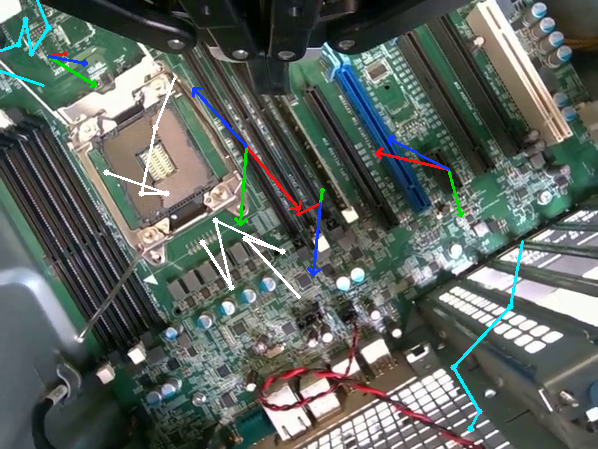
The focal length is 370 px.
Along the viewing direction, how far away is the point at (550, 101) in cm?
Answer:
19.2
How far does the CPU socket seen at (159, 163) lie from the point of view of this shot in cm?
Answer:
21.1
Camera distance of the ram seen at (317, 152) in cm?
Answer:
20.7
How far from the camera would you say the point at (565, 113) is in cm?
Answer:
19.9
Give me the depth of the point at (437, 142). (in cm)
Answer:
21.0
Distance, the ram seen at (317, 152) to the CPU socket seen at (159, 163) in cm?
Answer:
9.1
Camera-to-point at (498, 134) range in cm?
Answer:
20.5
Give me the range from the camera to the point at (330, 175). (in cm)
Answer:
20.9
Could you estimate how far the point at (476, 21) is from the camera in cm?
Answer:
19.9
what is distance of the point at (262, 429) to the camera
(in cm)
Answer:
20.0
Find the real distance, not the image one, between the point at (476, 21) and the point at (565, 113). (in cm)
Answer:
7.0
